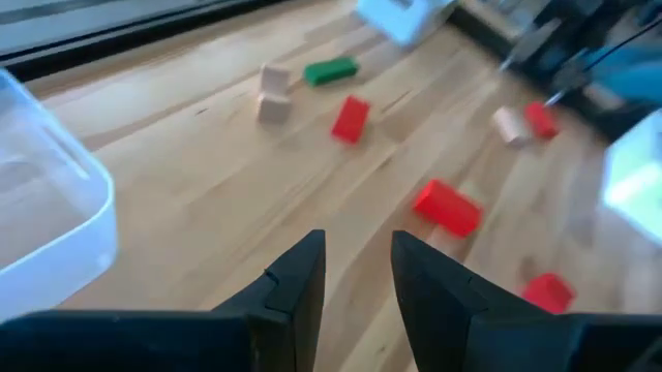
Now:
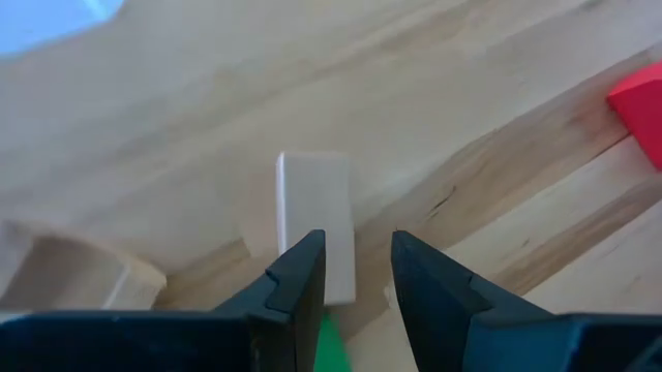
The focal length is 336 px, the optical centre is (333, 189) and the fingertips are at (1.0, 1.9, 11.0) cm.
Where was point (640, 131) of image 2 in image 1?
[439, 220]
